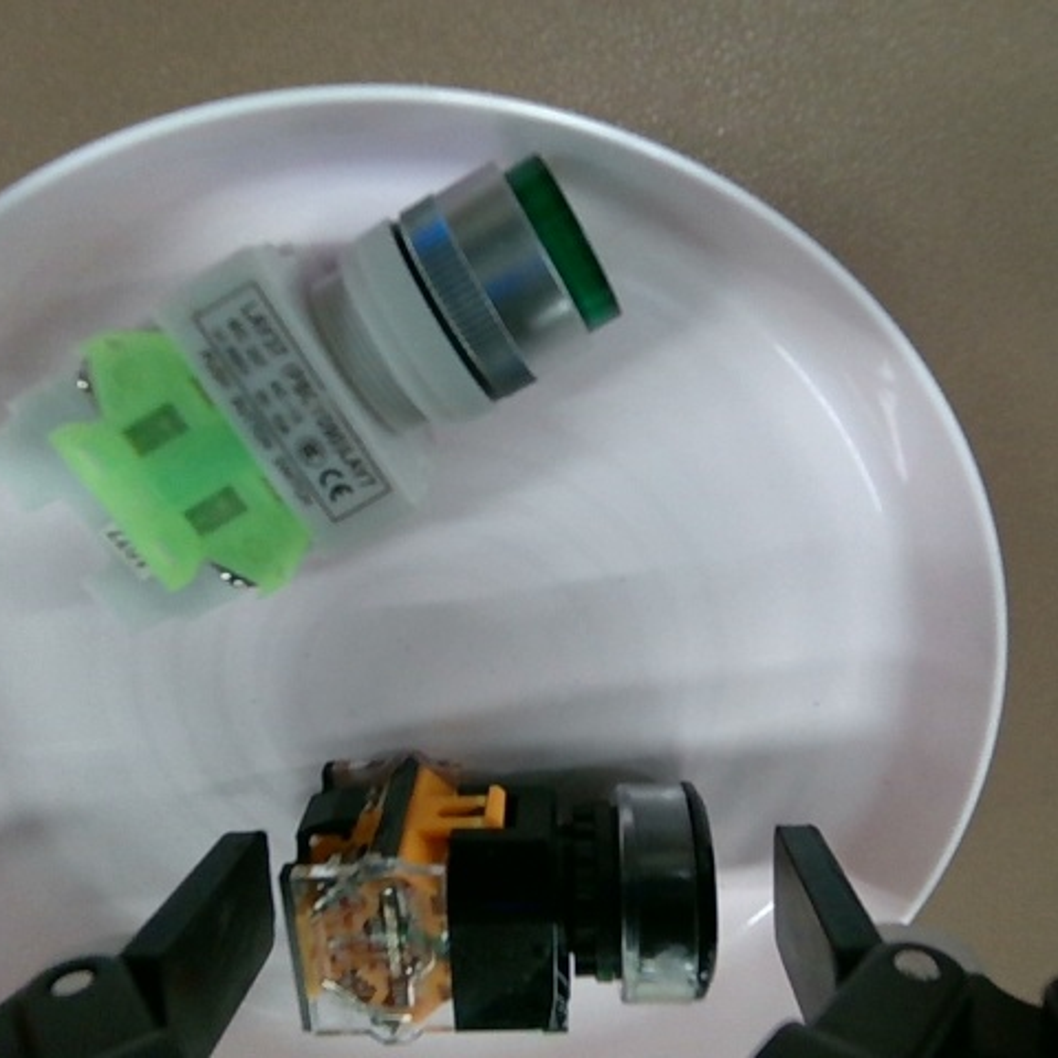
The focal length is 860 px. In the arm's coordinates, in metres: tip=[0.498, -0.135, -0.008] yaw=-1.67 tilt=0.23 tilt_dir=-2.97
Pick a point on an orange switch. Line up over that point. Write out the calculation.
Orange switch: at (497, 900)
Going straight down, the gripper lands at: (521, 842)
Offset right in the picture: about -0.004 m
Offset up in the picture: about 0.014 m (as if seen from straight overhead; perspective puts the point's pixel below the landing spot)
Picture right, in the arm's axes = (cos(yaw), sin(yaw)) = (cos(-1.67), sin(-1.67)) = (-0.099, -0.995)
Picture up, in the arm's axes = (-sin(yaw), cos(yaw)) = (0.995, -0.099)
Move = offset right * picture right + offset up * picture up = -0.004 * (-0.099, -0.995) + 0.014 * (0.995, -0.099) = (0.014, 0.003) m
Target = tip + move = (0.498, -0.135) + (0.014, 0.003) = (0.512, -0.132) m
Length of the move = sqrt(0.014^2 + 0.003^2) = 0.014 m
Lined up before moving (within 0.02 m)? 0.014 < 0.02, so yes
